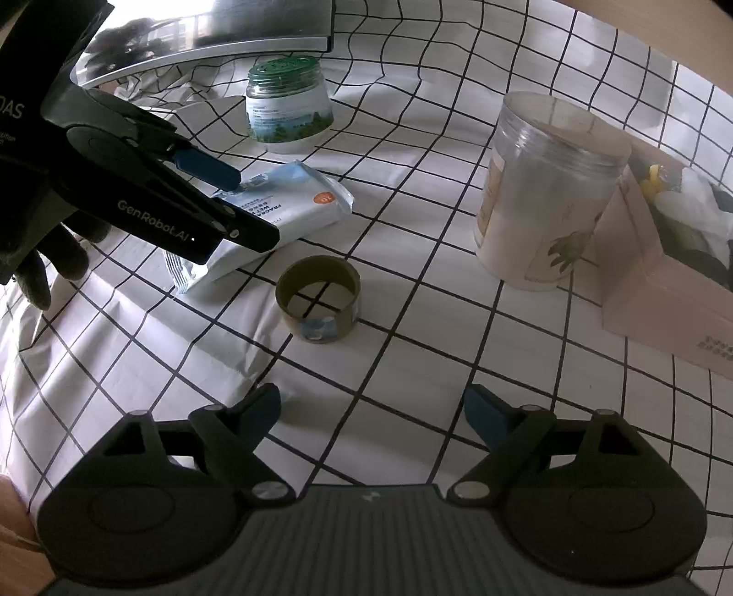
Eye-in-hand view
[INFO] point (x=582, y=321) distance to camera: 18.7 cm
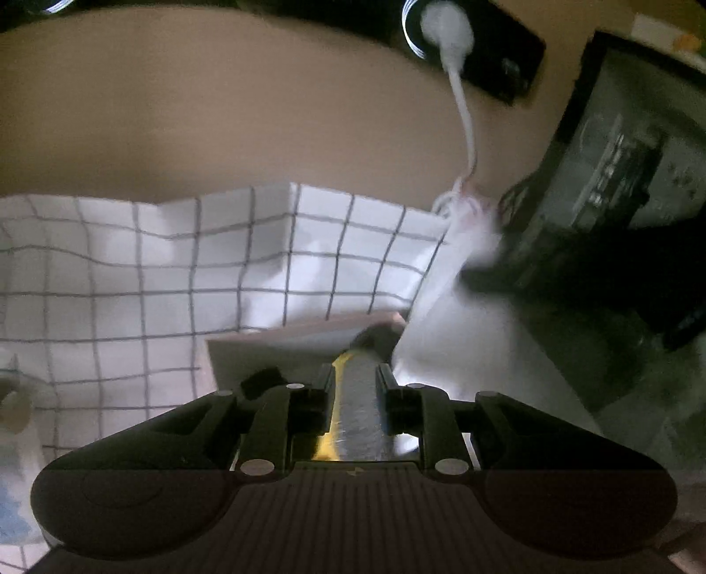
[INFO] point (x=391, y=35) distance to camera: 20.1 cm
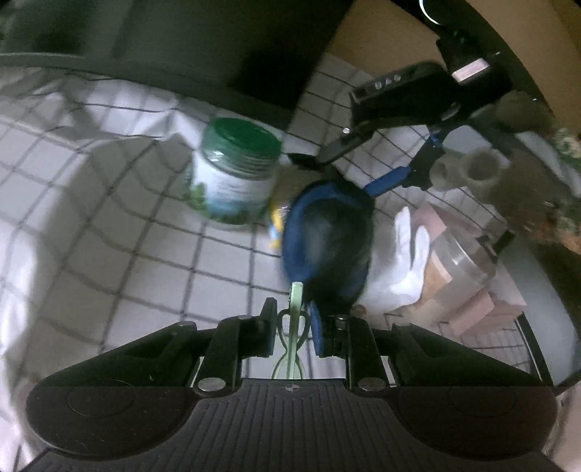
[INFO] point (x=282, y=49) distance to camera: 19.8 cm
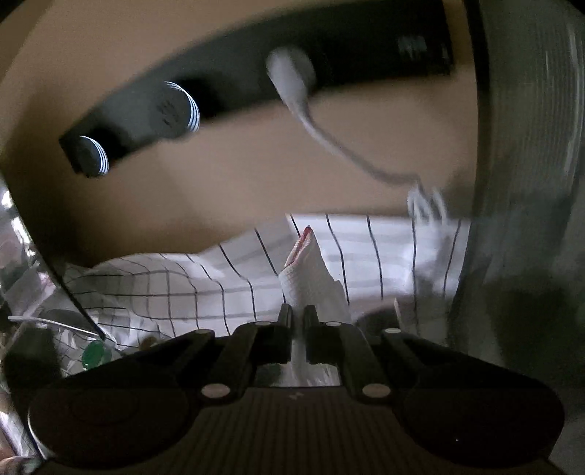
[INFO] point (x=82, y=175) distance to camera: 30.3 cm
